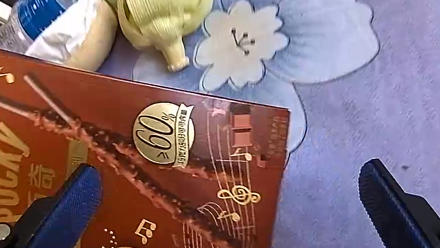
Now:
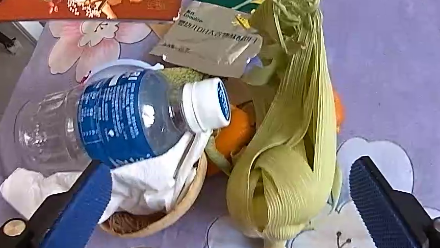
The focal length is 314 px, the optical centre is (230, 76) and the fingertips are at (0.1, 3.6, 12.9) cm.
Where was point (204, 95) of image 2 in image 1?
out of view
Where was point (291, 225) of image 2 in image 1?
[161, 16]
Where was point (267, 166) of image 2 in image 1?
out of view
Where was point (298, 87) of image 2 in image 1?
out of view
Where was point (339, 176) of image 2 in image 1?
out of view
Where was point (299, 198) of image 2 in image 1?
out of view
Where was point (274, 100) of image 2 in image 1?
out of view
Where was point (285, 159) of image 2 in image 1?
out of view
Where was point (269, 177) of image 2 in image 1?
out of view
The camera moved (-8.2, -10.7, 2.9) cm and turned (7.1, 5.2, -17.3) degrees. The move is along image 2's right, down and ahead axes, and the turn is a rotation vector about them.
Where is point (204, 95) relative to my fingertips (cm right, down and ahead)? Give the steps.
Match in image 1: out of view, so can't triangulate
Depth by eye: about 17.6 cm
Right of the camera = (x - centre x) * depth / focal length = (204 - 230) * 17.6 / 314 = -1.5 cm
Down from the camera = (y - centre y) * depth / focal length = (95 - 76) * 17.6 / 314 = 1.1 cm
Offset = (right, down, depth) - fingertips = (-1.5, 1.1, 17.6) - (0.1, 3.6, 12.9) = (-1.6, -2.5, 4.7) cm
Between the fingers? no
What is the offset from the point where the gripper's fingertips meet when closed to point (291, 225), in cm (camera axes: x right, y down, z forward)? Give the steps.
Match in image 1: (161, 16)
Lens distortion: too large to triangulate
Depth by eye: about 15.5 cm
Right of the camera: about 3.3 cm
Down from the camera: about 8.1 cm
Offset = (right, down, depth) - fingertips = (3.3, 8.1, 15.5) - (0.1, 3.6, 12.9) = (3.2, 4.5, 2.6) cm
Between the fingers? no
